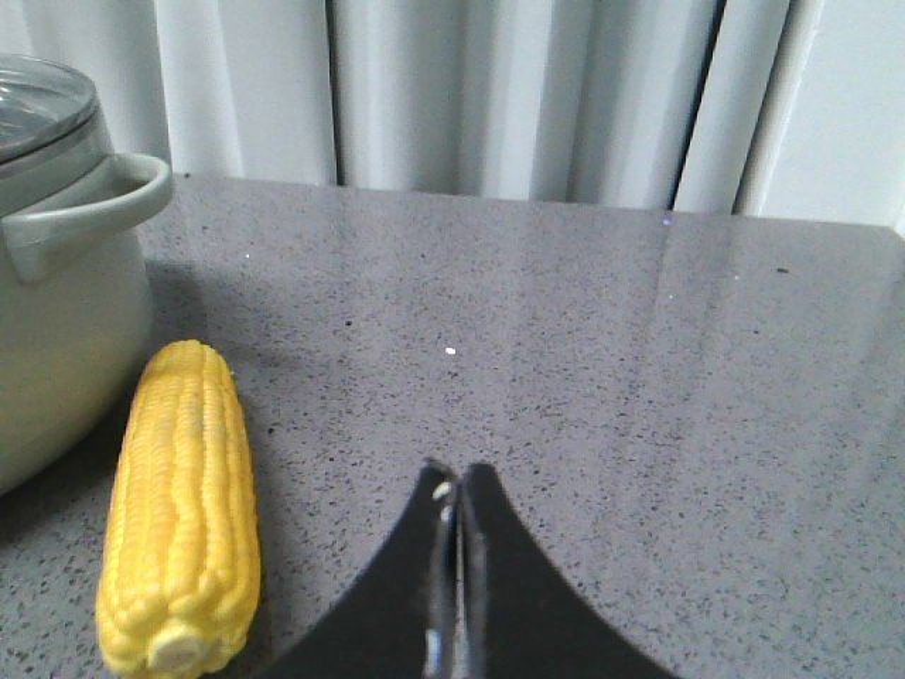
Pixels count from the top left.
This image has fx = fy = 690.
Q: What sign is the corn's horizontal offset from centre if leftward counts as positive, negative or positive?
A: Positive
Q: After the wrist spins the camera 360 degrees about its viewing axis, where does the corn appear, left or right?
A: Left
